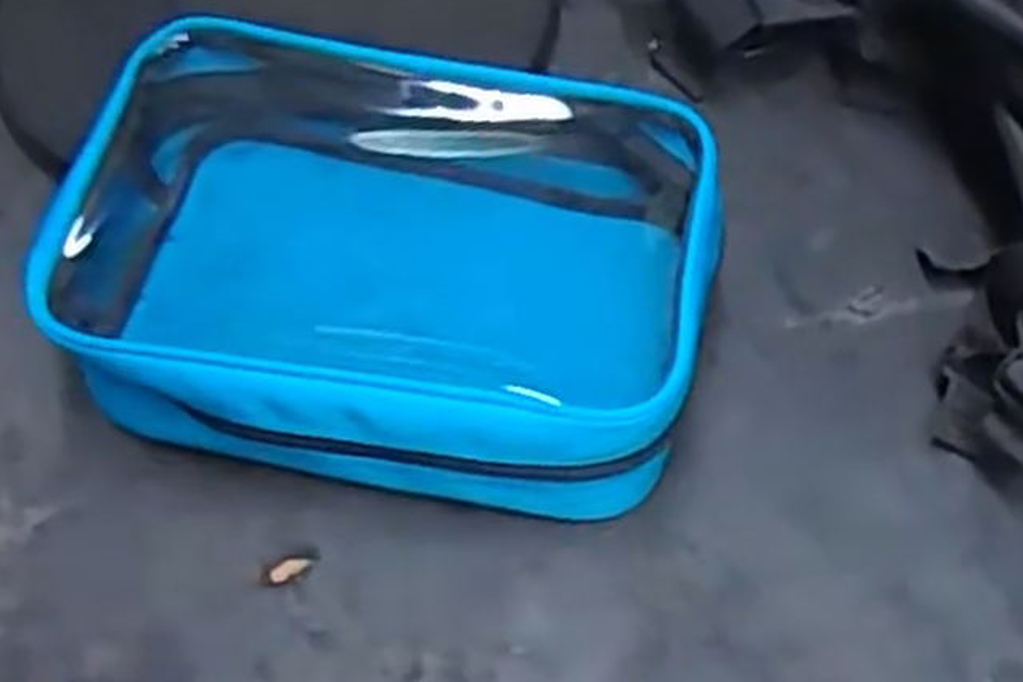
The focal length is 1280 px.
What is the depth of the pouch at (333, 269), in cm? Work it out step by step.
Opposite edges: (42, 216), (701, 330)
Actual size: about 27.1 cm
Size in pixels = sqrt((701 - 42)^2 + (330 - 216)^2) = 669 px
Depth = focal length * actual size / size in pixels = 1280 * 27.1 / 669 = 51.9 cm
